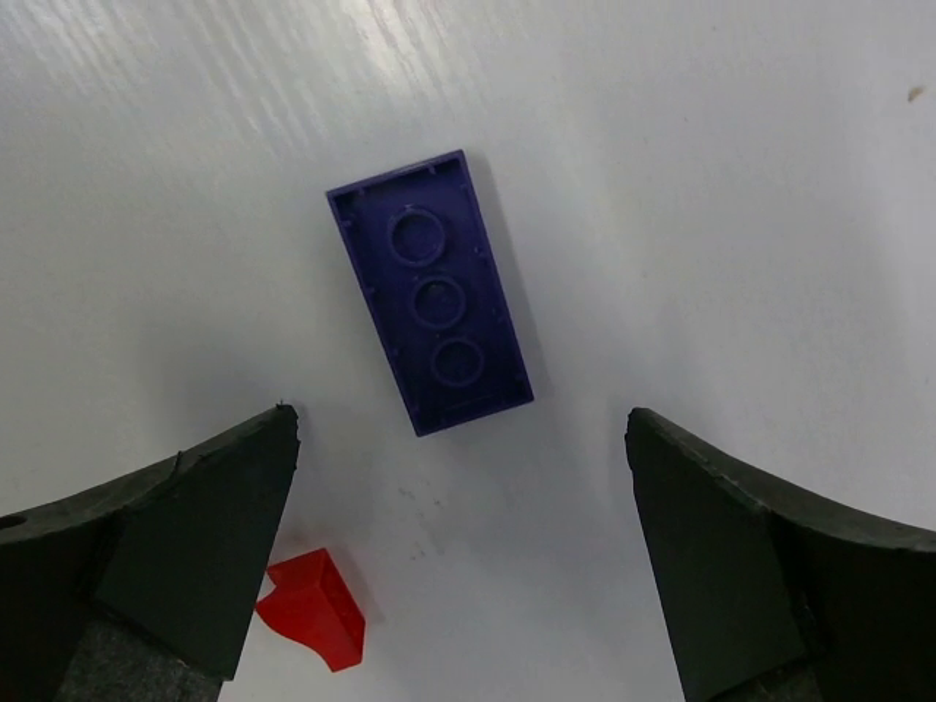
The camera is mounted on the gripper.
1. To centre the small red lego @ (312, 606) in a zoomed-in view, which direction should the view window pan, left or right?
left
2. Between saying the small red lego @ (312, 606) is on the photo's right and saying it is on the photo's left, which is the mistake, the second or the first?
the first
